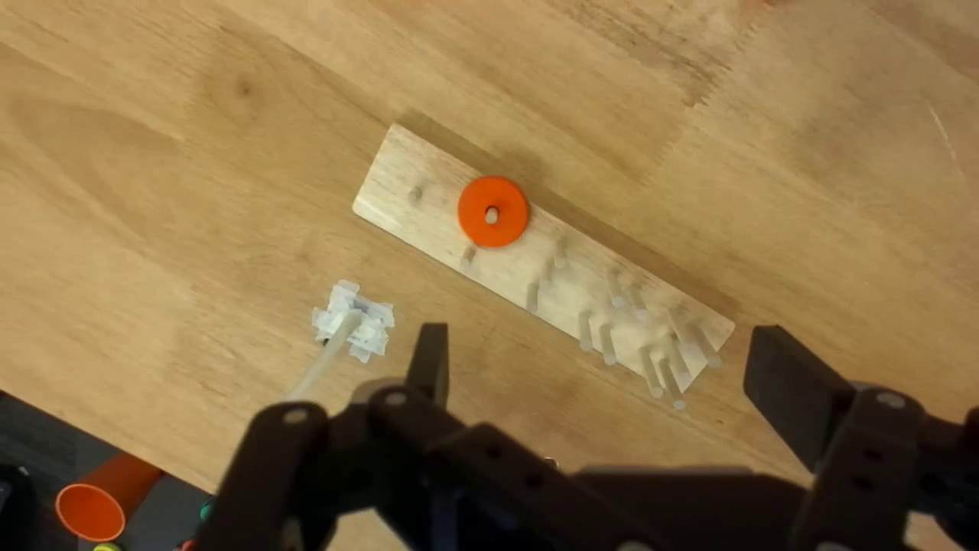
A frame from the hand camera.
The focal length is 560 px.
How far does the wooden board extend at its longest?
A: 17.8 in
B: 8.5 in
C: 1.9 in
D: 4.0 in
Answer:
B
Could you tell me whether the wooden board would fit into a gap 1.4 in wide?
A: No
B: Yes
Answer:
A
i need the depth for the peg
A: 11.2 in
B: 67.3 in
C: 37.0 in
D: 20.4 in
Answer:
A
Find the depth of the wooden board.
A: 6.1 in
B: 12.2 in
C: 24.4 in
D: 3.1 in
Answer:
B
